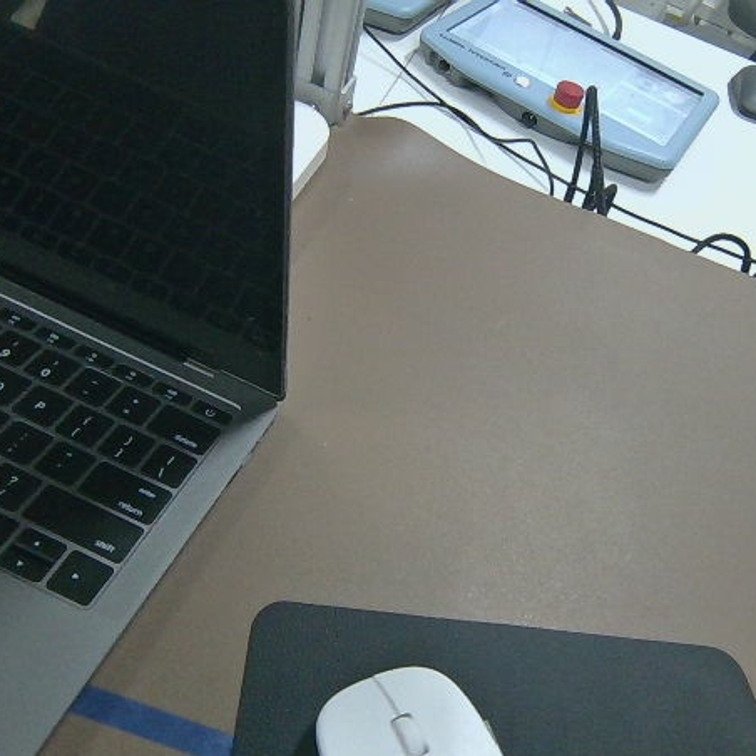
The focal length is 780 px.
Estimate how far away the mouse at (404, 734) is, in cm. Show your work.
Actual span ≈ 6.0 cm
Endpoints: (316, 734), (490, 734)
Span in pixels = 490 - 316 = 174 px
Distance from the camera = focal length · actual span / span in pixels = 780 · 6.0 / 174 = 26.9 cm
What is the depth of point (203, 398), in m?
0.343
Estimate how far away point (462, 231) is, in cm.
47.9
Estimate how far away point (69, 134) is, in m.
0.268
